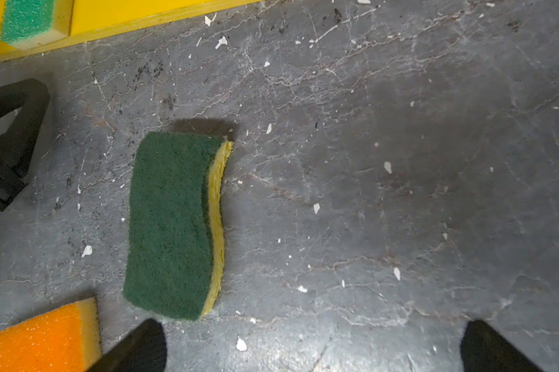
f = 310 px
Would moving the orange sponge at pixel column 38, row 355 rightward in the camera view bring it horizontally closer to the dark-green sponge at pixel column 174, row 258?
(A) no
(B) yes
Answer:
(B) yes
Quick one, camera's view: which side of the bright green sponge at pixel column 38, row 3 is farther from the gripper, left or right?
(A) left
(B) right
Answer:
(A) left
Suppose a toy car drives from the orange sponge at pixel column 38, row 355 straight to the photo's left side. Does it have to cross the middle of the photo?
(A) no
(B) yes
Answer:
(A) no
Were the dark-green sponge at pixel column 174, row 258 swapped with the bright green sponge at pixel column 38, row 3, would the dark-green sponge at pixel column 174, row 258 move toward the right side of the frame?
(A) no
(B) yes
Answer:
(A) no
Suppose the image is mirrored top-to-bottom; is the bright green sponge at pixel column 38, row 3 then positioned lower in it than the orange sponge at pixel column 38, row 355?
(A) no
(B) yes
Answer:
(B) yes
